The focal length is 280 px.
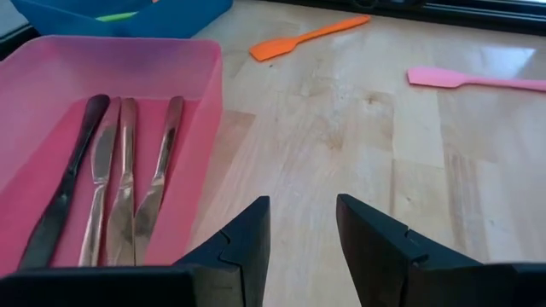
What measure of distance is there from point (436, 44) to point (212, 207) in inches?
14.99

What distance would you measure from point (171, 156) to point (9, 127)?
0.462 ft

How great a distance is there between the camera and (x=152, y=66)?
0.28 m

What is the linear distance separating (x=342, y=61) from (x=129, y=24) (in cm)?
25.7

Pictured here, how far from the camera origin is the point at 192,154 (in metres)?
0.19

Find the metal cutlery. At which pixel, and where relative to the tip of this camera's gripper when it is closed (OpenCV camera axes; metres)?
[125,205], offset (-0.131, 0.020, 0.112)

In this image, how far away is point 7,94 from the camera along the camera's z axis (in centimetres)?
23.7

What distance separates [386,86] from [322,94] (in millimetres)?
78

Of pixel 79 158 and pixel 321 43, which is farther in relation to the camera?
pixel 321 43

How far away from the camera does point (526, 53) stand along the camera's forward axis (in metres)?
0.37

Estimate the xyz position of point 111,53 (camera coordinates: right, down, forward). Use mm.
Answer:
(-165, -104, 275)

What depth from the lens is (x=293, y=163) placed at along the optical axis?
0.831 feet

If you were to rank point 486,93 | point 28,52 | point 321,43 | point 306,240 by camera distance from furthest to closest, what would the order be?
point 321,43, point 486,93, point 28,52, point 306,240

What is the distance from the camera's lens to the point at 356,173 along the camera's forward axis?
0.24 metres

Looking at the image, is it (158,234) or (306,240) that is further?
(306,240)

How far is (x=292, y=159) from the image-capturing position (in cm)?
25.5

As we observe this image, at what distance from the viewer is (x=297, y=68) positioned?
0.35 meters

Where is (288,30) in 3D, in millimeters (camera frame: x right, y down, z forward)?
(20, -190, 415)
